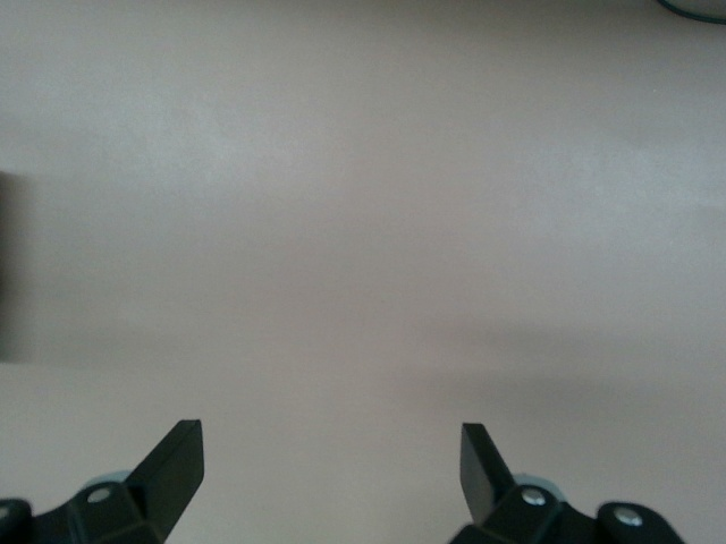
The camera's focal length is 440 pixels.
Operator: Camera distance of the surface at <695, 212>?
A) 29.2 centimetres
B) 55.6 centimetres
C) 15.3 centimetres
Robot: B
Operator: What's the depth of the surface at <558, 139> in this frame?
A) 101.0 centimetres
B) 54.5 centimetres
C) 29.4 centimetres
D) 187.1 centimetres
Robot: B
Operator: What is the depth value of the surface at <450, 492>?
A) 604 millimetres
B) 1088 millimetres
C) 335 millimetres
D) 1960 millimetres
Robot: A
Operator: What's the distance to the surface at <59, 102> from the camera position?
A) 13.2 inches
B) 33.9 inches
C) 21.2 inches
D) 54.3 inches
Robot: C
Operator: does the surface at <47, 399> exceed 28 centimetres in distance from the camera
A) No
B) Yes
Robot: B
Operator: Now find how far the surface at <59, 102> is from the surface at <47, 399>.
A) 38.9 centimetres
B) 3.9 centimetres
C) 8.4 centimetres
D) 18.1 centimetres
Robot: A
